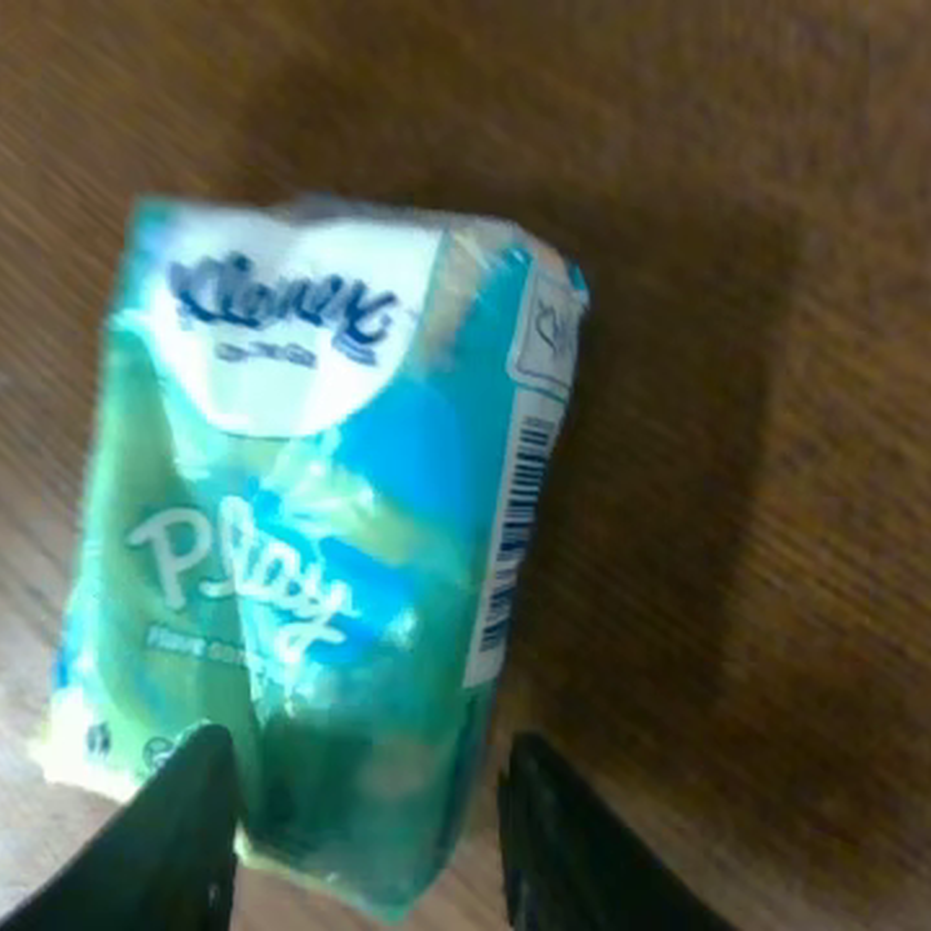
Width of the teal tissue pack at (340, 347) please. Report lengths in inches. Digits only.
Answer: 2.1
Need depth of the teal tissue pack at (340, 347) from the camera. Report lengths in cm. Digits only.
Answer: 9.2
